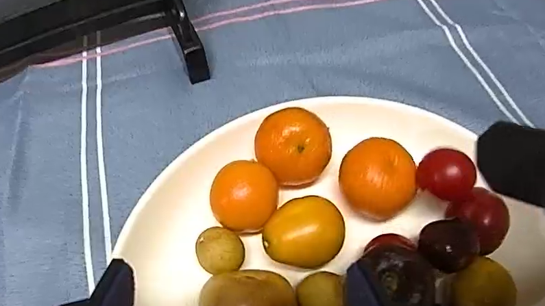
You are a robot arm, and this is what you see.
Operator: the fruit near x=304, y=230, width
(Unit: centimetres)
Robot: Just about 4.2 centimeters.
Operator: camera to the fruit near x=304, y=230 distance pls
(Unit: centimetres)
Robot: Estimated at 19.8 centimeters.
